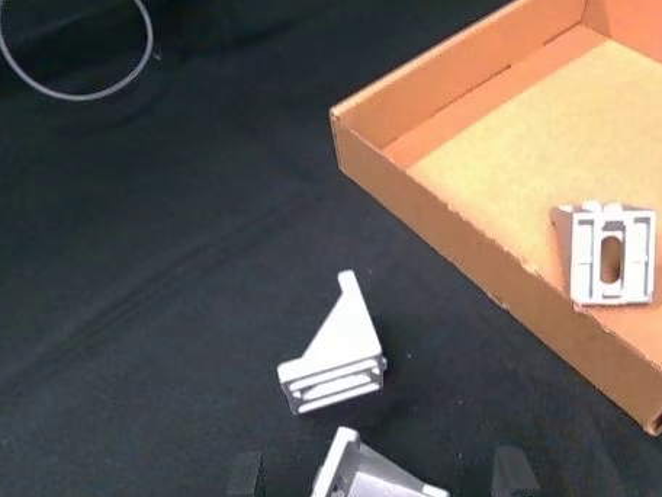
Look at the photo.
Of the surface at (266,162) and the surface at (118,382), the one farther from the camera is the surface at (266,162).
The distance between the lens and the surface at (66,128) is 37.4cm.
From the lens, the surface at (411,473) is about 21.9cm away.
The range from the camera to the surface at (61,361) is 26.8cm.
From where the picture was taken, the surface at (587,250) is about 24.5cm away.
The actual distance between the surface at (66,128) and the surface at (587,250) is close to 32.0cm.
The segment joining the surface at (61,361) and the surface at (266,162) has a length of 15.2cm.
